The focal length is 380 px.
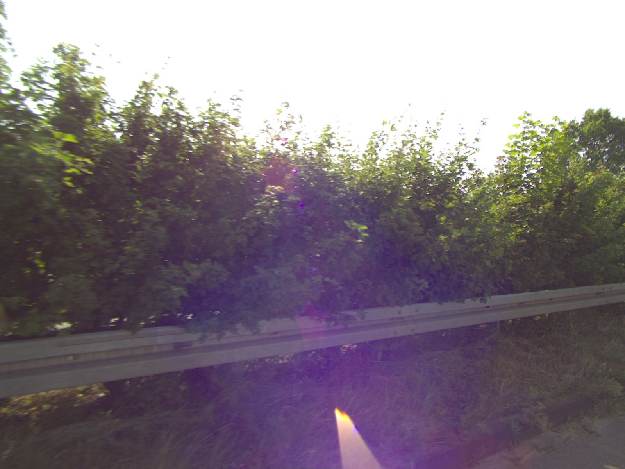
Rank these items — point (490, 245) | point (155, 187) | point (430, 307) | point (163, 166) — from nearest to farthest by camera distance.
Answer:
point (155, 187)
point (163, 166)
point (430, 307)
point (490, 245)

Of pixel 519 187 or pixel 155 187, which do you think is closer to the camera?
pixel 155 187

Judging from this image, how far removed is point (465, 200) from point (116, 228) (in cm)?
344

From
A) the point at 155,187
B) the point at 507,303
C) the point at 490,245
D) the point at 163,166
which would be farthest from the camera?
the point at 507,303

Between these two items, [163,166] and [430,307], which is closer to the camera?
[163,166]

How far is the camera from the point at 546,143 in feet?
18.9

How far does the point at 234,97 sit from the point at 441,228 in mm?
2167

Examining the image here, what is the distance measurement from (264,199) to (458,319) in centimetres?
262

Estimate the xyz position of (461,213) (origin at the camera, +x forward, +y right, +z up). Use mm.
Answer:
(3824, 1476, 199)

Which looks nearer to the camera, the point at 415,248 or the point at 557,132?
the point at 415,248

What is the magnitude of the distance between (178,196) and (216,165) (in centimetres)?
36

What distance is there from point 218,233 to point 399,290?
1503mm

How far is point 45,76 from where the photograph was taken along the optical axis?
6.95 ft

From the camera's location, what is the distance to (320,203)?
303 centimetres

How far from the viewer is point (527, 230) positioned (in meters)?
4.64

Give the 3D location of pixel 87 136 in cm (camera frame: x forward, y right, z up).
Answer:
(238, -140, 58)

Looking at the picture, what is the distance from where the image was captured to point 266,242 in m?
2.69

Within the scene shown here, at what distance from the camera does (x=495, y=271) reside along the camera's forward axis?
4206 mm

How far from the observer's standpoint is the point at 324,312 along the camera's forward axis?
291cm

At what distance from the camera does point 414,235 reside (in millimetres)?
3450

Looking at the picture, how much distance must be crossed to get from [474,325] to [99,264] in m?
4.03

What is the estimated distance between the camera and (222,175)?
2.65 m

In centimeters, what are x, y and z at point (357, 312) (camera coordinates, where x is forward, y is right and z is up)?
(328, 38, -64)
